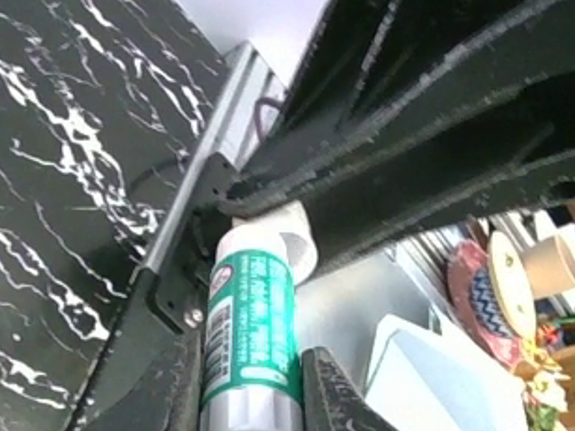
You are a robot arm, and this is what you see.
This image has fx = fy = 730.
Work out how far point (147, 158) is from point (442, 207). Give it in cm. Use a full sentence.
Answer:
The straight-line distance between point (147, 158) and point (442, 207) is 43.3 cm.
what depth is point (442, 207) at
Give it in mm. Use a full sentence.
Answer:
Seen from the camera, point (442, 207) lies at a depth of 190 mm.
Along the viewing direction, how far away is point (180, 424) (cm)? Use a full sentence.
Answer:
The distance between the lens and point (180, 424) is 9.7 cm.
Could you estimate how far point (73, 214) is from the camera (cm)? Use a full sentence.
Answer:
Point (73, 214) is at a depth of 50.0 cm.
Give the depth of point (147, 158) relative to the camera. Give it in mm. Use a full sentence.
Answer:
Point (147, 158) sits 593 mm from the camera.
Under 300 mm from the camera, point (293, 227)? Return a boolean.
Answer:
true
